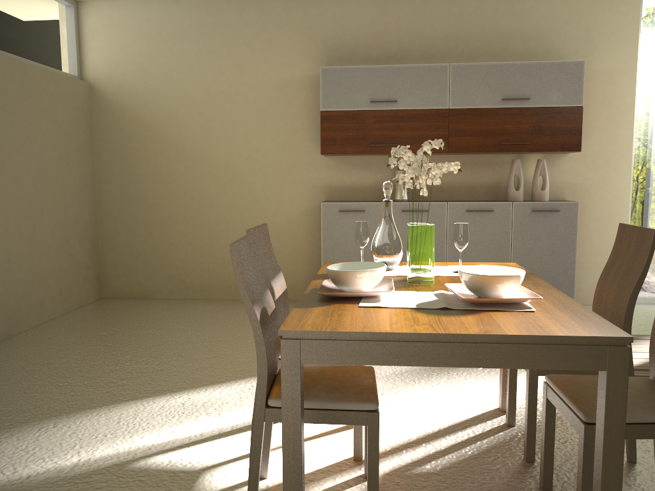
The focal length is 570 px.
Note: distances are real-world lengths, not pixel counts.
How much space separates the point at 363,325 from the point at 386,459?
107 cm

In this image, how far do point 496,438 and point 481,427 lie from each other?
13 centimetres

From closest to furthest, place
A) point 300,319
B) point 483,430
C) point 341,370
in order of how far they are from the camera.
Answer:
point 300,319 → point 341,370 → point 483,430

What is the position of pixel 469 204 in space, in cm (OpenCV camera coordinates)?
(129, -37, 515)

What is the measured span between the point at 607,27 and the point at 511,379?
12.9 feet

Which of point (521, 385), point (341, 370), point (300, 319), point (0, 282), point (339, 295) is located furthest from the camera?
point (0, 282)

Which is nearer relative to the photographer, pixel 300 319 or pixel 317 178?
pixel 300 319

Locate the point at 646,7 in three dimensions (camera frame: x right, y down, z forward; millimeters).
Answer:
(2947, -2196, 5242)

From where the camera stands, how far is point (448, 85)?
5.05 metres

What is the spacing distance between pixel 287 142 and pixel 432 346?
4.21 metres

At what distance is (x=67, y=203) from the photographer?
5.29 metres

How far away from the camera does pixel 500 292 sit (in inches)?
77.2

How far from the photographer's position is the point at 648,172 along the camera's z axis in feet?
17.7

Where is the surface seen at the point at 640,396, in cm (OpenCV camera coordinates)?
(107, 52, 194)

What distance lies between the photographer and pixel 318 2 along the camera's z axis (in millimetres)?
5401

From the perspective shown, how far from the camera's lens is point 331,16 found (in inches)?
213

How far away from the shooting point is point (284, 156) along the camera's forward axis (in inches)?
220

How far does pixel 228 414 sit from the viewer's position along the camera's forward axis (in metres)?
2.99

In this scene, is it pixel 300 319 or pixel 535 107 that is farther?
pixel 535 107

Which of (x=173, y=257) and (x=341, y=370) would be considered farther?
(x=173, y=257)

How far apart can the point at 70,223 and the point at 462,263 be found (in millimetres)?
3936

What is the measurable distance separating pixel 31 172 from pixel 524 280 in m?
4.11

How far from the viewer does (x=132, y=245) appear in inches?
231
